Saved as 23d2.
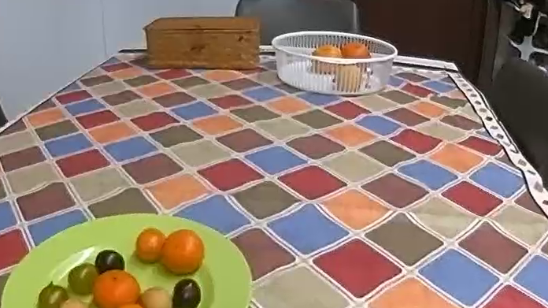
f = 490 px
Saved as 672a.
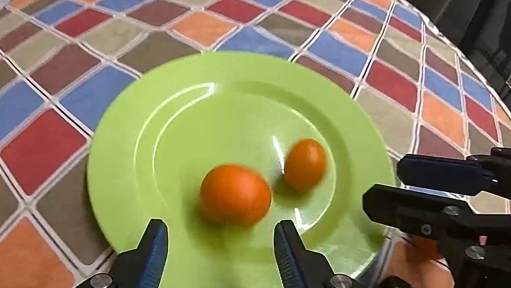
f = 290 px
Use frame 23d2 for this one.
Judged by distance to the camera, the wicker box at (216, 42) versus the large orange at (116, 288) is farther.
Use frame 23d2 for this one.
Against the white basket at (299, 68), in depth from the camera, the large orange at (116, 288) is closer.
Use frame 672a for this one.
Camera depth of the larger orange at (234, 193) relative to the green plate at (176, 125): closer.
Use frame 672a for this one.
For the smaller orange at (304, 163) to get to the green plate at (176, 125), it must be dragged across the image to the left.
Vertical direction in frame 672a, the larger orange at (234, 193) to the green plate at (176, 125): up.
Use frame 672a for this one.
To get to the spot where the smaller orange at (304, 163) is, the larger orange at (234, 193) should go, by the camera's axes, 4.6 centimetres right, 1.4 centimetres up and 2.8 centimetres forward.
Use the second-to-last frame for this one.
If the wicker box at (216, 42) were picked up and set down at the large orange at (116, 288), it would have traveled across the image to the left.
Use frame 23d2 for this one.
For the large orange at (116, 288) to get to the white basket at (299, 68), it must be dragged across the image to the right.
